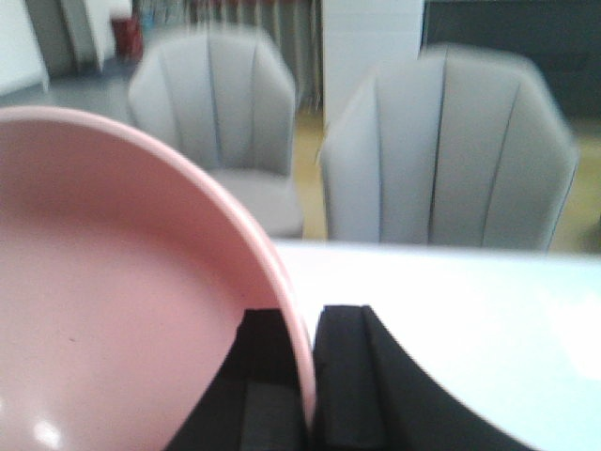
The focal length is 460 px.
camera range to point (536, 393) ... 415 mm.
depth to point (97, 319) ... 151 mm.
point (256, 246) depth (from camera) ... 92 mm.
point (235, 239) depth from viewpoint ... 122 mm.
